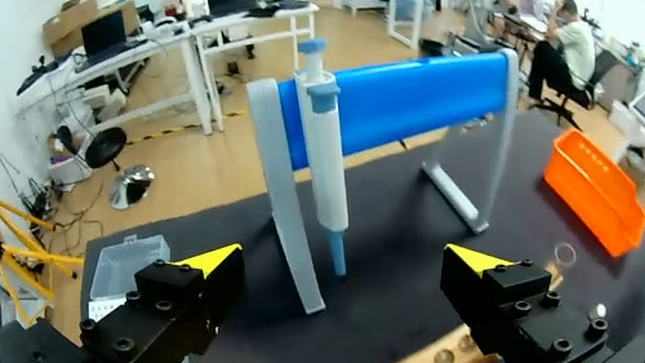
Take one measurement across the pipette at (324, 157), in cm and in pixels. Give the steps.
Actual span ≈ 2.4 cm
Opposite edges: (307, 158), (342, 156)
Apparent span = sqrt((342 - 307)^2 + (158 - 156)^2) = 35 px
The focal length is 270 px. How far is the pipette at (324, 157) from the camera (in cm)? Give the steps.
Distance from the camera = focal length * actual span / apparent span = 270 * 2.4 / 35 = 18.5 cm
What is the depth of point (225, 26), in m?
1.36
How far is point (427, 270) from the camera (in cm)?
35.2
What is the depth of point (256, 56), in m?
2.80
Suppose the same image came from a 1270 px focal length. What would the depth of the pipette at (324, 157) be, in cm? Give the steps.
Distance from the camera = focal length * actual span / apparent span = 1270 * 2.4 / 35 = 87.1 cm
